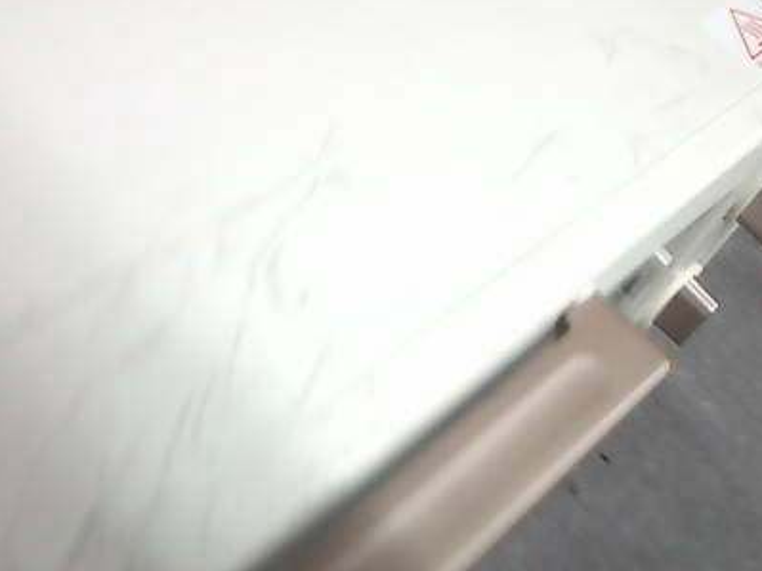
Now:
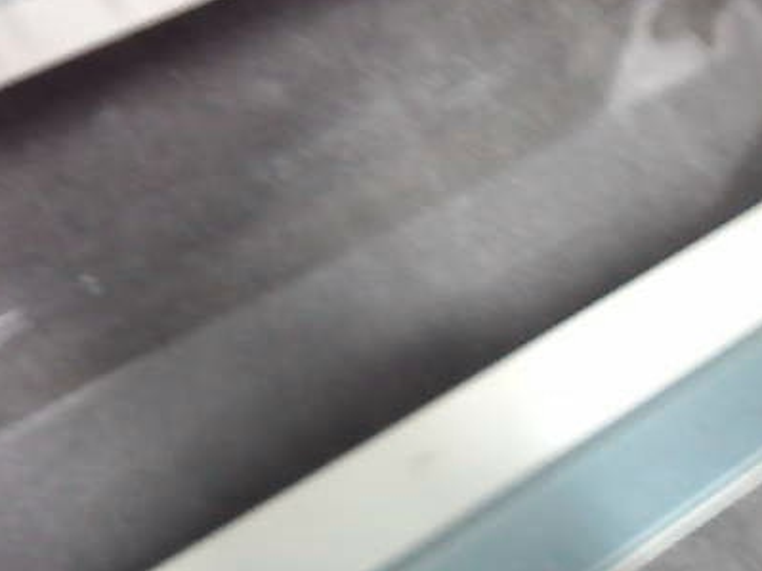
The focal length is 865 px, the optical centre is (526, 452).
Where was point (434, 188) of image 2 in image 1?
out of view
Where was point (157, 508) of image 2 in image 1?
out of view
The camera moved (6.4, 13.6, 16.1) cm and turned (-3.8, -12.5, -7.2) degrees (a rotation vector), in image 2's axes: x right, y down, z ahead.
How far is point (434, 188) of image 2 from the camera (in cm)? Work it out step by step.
Match in image 1: out of view, so can't triangulate
Depth by eye ≈ 19.8 cm
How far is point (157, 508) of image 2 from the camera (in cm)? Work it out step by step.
Match in image 1: out of view, so can't triangulate
Depth by eye ≈ 17.0 cm
